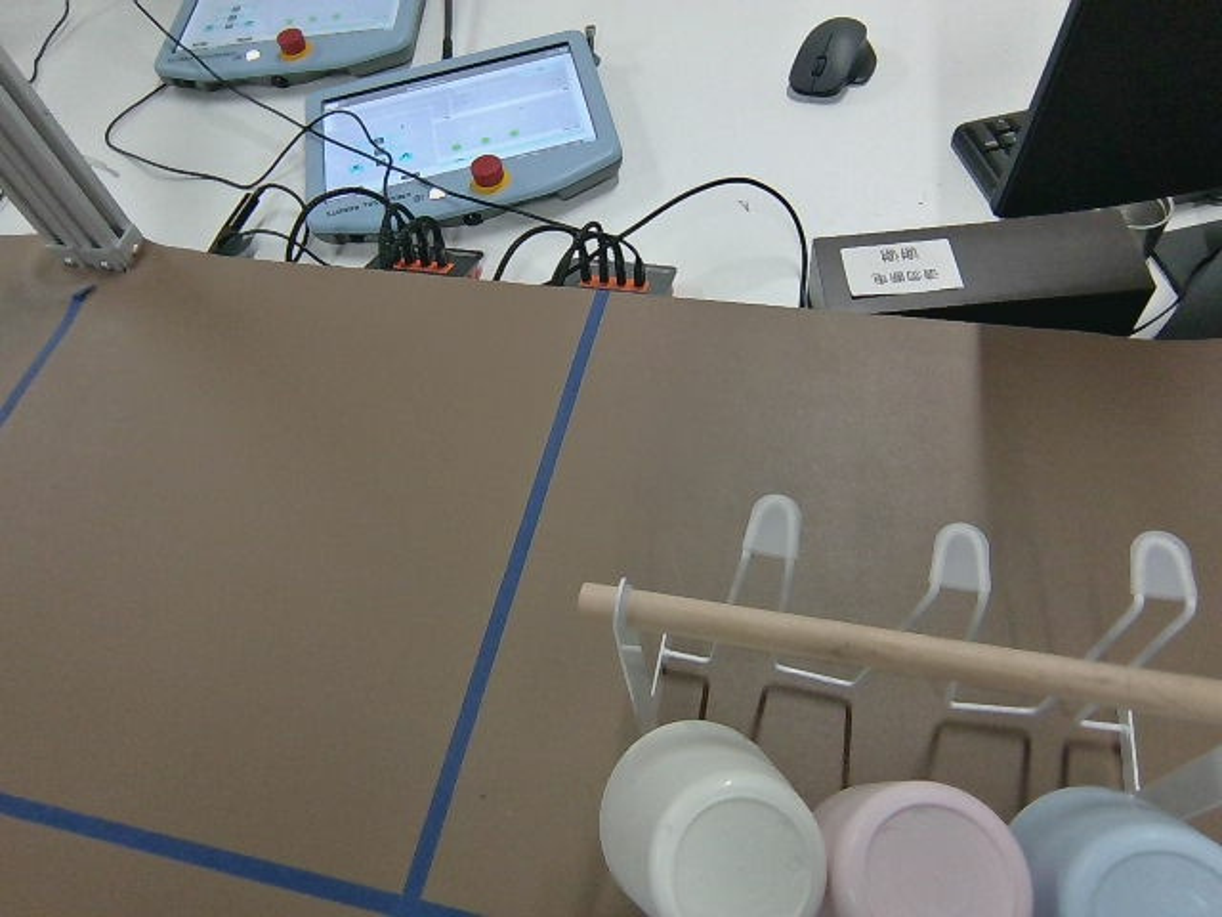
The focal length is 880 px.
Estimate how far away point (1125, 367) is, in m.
0.539
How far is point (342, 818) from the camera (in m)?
0.448
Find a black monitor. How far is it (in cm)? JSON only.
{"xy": [1121, 123], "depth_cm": 51.3}
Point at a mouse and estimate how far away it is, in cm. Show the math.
Location: (837, 58)
Opposite edges: (791, 71), (868, 44)
Span in pixels = sqrt((868 - 791)^2 + (71 - 44)^2) = 82 px
Actual span: about 7.9 cm
Distance from the camera = focal length * actual span / span in pixels = 880 * 7.9 / 82 = 84.8 cm
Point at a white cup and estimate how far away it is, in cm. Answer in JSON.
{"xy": [707, 835], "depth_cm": 27.3}
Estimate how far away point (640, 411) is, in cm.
56.4
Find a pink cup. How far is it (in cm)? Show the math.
Location: (919, 849)
Opposite edges: (827, 849), (1020, 849)
Span in pixels = 1020 - 827 = 193 px
Actual span: about 5.7 cm
Distance from the camera = focal length * actual span / span in pixels = 880 * 5.7 / 193 = 26.0 cm
